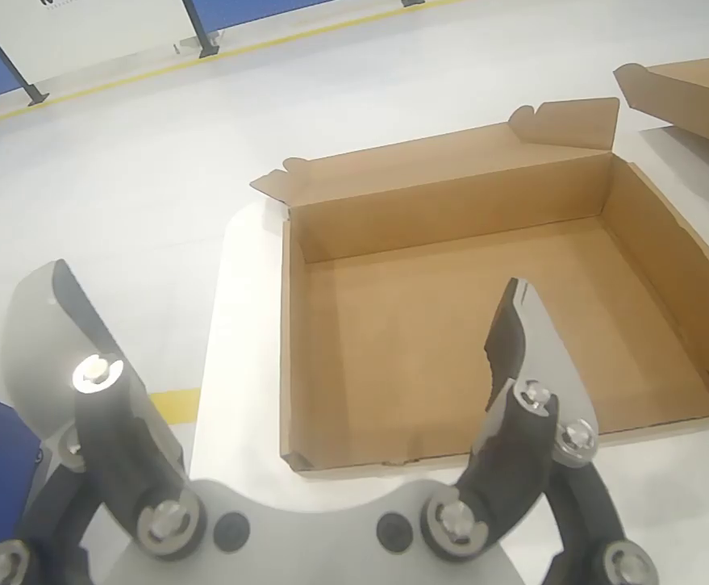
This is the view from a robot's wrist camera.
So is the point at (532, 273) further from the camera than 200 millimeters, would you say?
Yes.
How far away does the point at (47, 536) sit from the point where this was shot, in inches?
About 2.8 inches from the camera.
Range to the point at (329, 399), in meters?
Somewhere near 0.329 meters.
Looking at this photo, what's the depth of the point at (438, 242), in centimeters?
It's about 41.3 centimeters away.
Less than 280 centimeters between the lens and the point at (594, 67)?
Yes.
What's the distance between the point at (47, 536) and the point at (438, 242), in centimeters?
They're about 38.6 centimeters apart.
